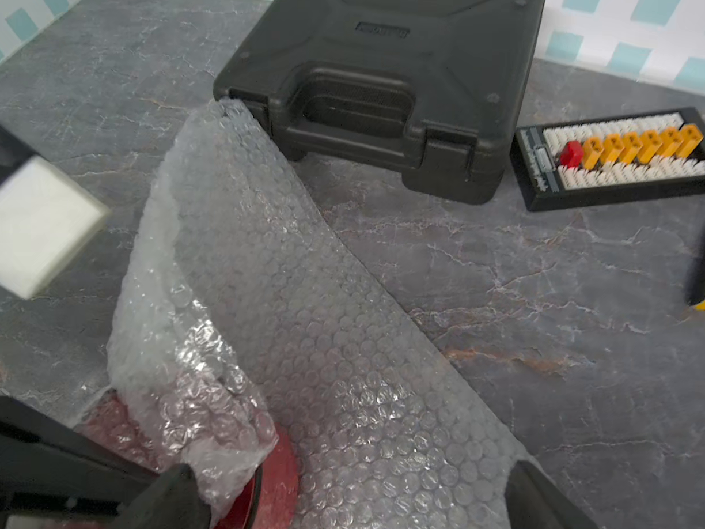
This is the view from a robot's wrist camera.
Between the point at x=341, y=347 and the point at x=487, y=458, the greater distance from the camera belongs to the point at x=341, y=347.
From the lens, the point at x=292, y=502 is about 0.210 meters away.
From the point at x=341, y=347 to the point at x=487, y=458 it is 0.113 meters.
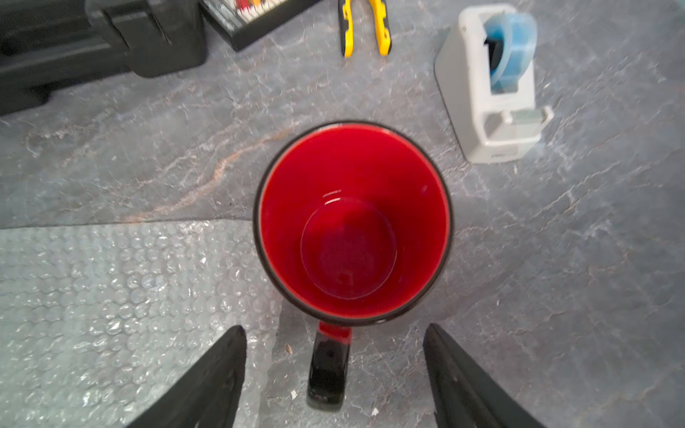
Between the point at x=381, y=45 and the point at x=545, y=215, the greater distance from the camera belongs to the point at x=381, y=45.
From the lens, the point at x=597, y=117 is about 0.224 meters away.
From the point at x=381, y=45 to the point at x=545, y=215 it is 0.213 meters.
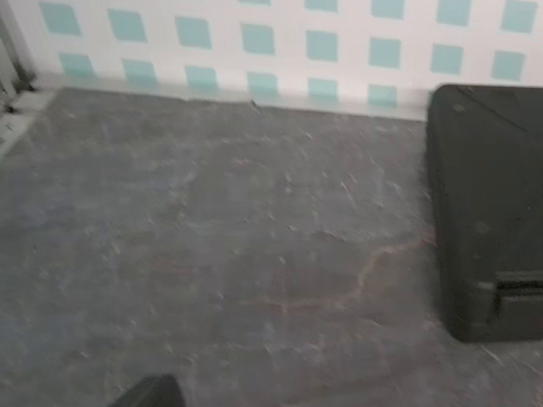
Between the point at x=219, y=128 and the point at x=506, y=382, the greater distance from the camera belongs to the point at x=219, y=128.
From the lens, the point at x=166, y=244 is about 0.394 meters away.
From the point at x=378, y=362 to the point at x=392, y=134 it is 0.203 meters.
